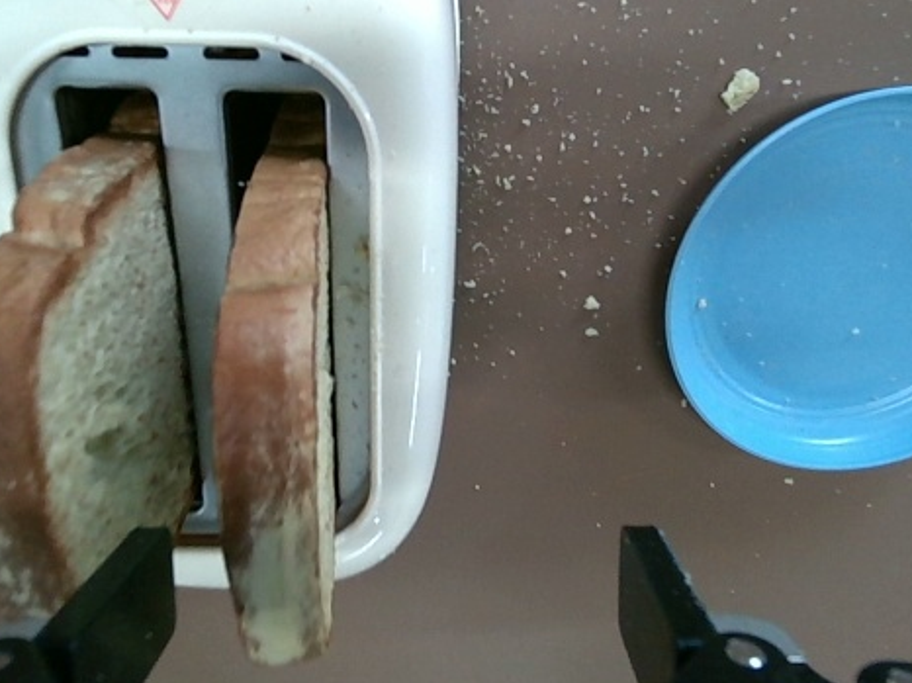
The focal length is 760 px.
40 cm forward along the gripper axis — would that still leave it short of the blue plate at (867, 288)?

nope

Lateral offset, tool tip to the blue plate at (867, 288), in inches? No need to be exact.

right: 9

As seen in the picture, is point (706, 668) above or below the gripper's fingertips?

below

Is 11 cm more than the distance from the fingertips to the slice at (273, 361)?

yep

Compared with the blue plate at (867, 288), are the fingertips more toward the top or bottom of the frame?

bottom

